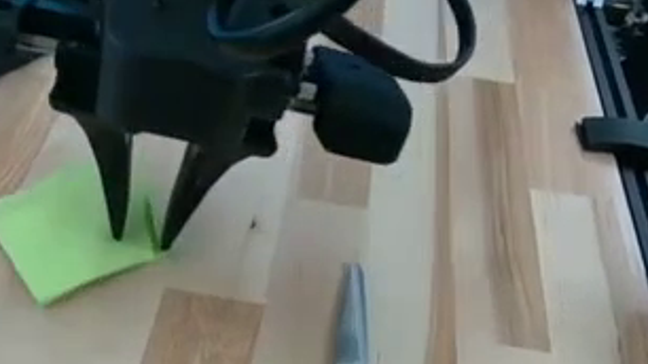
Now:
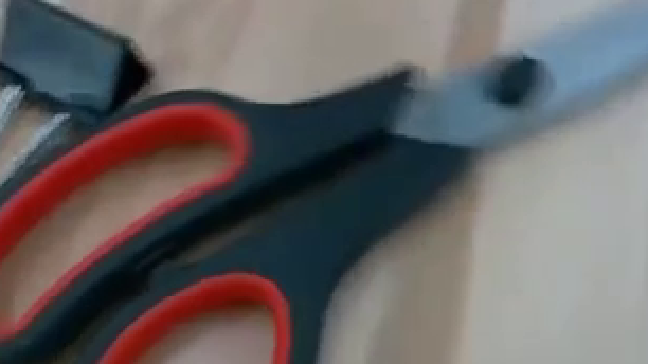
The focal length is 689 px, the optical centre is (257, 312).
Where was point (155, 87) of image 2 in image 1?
out of view
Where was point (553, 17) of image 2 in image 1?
out of view
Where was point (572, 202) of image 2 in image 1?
out of view
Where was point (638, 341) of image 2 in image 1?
out of view
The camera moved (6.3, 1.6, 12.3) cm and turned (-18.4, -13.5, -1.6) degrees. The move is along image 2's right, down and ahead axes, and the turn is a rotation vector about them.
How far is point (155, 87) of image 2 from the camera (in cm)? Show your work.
In image 1: out of view, so can't triangulate
Depth by eye ≈ 14.9 cm
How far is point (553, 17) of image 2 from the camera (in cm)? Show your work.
In image 1: out of view, so can't triangulate
Depth by eye ≈ 14.3 cm
